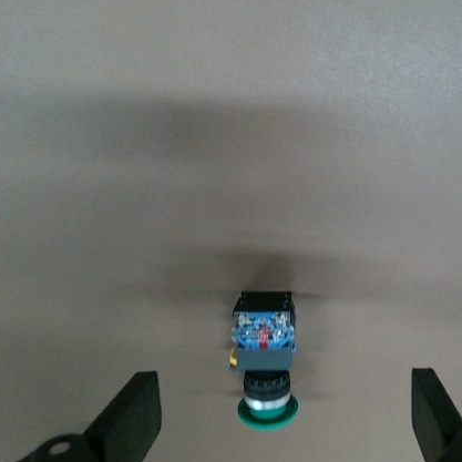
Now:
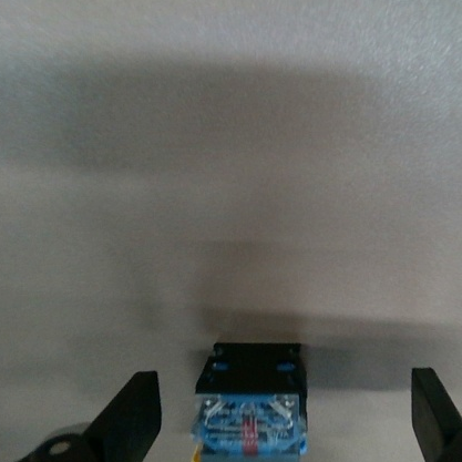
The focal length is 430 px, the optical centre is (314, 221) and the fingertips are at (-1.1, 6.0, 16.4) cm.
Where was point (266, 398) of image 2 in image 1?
[272, 314]
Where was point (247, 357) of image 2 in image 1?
[261, 297]
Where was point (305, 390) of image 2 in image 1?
[293, 312]
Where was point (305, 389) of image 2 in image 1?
[293, 312]
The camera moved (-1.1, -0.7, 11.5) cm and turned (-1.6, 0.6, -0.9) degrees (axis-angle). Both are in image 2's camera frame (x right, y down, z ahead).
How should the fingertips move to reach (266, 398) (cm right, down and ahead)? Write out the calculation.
Match in image 1: (272, 314)
Lens distortion: small
With the camera's turn undone = (272, 314) rotated by (1.6, -0.6, 0.9) degrees = (266, 301)
Shift in y = 301 - 398 = -97 px
Pixels from centre = 301 - 221 = 80 px
Depth = (focal length · move down - pixels from centre · move ahead) / shift = (430 · (-0.7) - 80 · 11.5) / (-97) = (-301 - 920) / (-97) = -1221 / (-97) = 12.6 cm
Right of the camera = (x - centre x) · depth / focal length = (266 - 314) · 12.6 / 430 = -1.4 cm
Down from the camera = (y - centre y) · depth / focal length = (398 - 221) · 12.6 / 430 = 5.2 cm
Offset = (right, down, depth) - fingertips = (-1.4, 5.2, 12.6) - (-1.1, 6.0, 16.4) = (-0.3, -0.8, -3.8) cm
Between the fingers? maybe
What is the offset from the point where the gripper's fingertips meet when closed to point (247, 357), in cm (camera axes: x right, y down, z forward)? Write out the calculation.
Match in image 1: (261, 297)
Lens distortion: small
With the camera's turn undone = (261, 297) rotated by (1.6, -0.6, 0.9) degrees = (256, 284)
Shift in y = 284 - 357 = -73 px
Pixels from centre = 284 - 221 = 63 px
Depth = (focal length · move down - pixels from centre · move ahead) / shift = (430 · (-0.7) - 63 · 11.5) / (-73) = (-301 - 724.5) / (-73) = -1025.5 / (-73) = 14.0 cm
Right of the camera = (x - centre x) · depth / focal length = (247 - 314) · 14.0 / 430 = -2.2 cm
Down from the camera = (y - centre y) · depth / focal length = (357 - 221) · 14.0 / 430 = 4.4 cm
Offset = (right, down, depth) - fingertips = (-2.2, 4.4, 14.0) - (-1.1, 6.0, 16.4) = (-1.1, -1.6, -2.4) cm
Between the fingers? maybe
